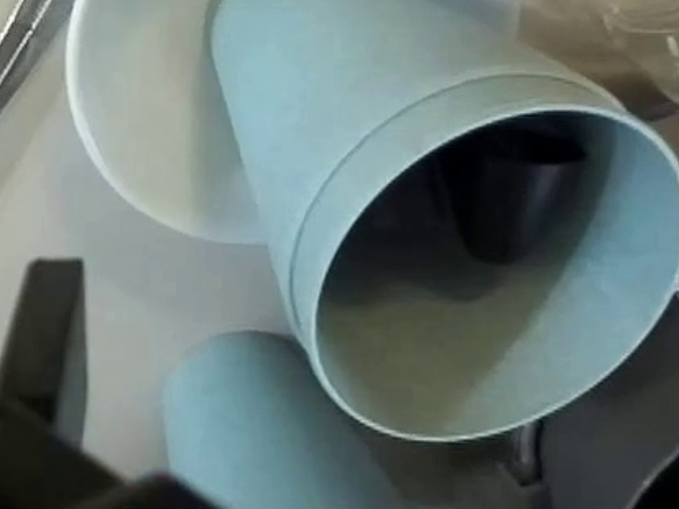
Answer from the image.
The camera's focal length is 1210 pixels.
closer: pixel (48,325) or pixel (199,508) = pixel (199,508)
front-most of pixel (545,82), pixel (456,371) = pixel (545,82)
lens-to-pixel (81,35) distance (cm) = 32.8
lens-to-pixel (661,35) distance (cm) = 38.9
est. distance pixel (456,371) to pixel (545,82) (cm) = 7.8
